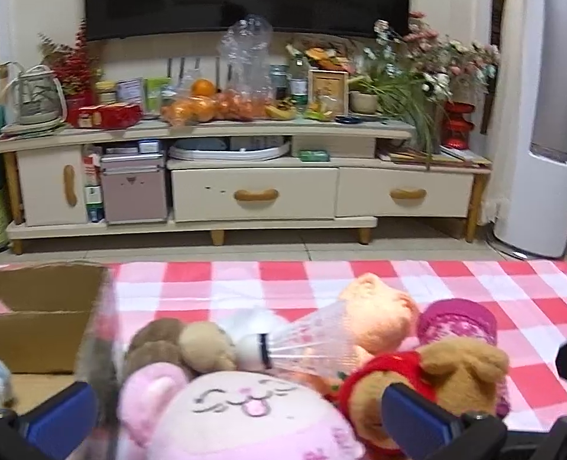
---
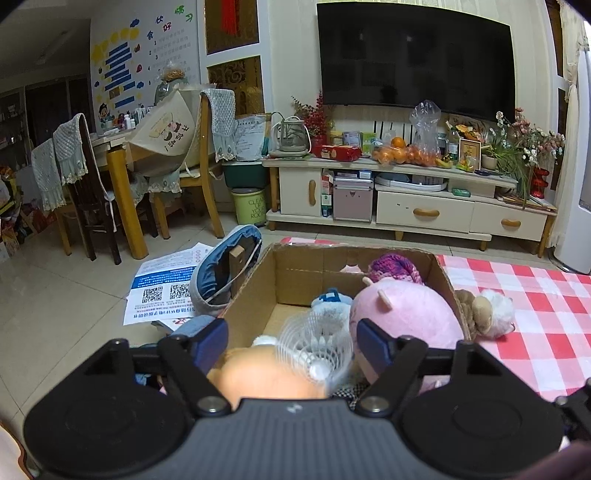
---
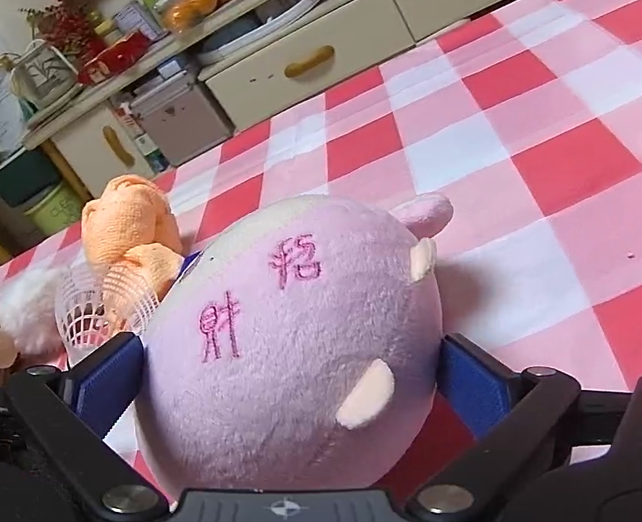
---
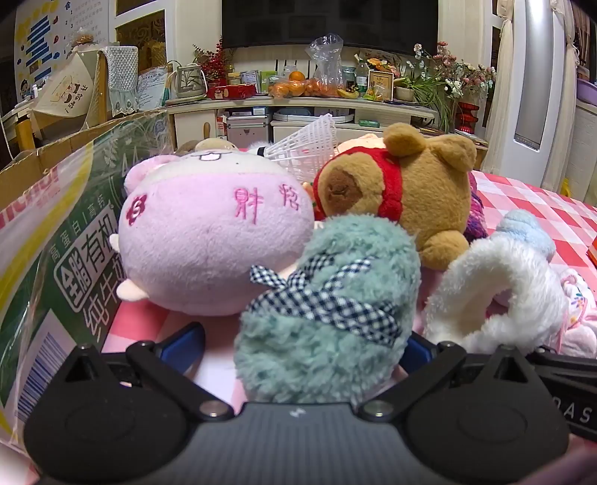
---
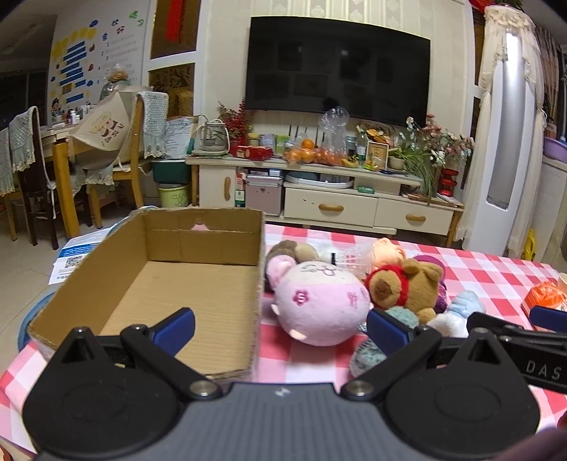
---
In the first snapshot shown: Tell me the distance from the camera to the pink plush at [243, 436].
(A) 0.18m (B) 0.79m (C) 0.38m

(A)

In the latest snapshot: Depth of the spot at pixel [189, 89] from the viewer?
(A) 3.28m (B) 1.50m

(B)

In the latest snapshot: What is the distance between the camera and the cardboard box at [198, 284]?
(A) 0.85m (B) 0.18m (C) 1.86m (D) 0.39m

(D)

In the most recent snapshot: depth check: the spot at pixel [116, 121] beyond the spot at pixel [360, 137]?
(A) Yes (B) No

(B)

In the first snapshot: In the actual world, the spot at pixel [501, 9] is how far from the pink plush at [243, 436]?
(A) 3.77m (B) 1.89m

(B)

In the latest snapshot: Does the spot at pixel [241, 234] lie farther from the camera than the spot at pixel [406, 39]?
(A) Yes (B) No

(B)

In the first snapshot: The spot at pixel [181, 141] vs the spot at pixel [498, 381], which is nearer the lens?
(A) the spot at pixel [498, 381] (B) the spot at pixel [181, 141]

(A)

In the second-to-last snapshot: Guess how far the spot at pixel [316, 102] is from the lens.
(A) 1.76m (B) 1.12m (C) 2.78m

(B)

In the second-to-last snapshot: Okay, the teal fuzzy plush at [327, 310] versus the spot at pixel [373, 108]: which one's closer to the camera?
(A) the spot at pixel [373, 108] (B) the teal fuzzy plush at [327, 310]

(B)

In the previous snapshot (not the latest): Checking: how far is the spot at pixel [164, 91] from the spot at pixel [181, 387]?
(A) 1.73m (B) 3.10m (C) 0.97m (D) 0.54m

(A)

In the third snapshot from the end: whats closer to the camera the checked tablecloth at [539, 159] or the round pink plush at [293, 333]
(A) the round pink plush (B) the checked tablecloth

(A)

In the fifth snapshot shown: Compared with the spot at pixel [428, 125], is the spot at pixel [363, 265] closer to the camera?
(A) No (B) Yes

(B)

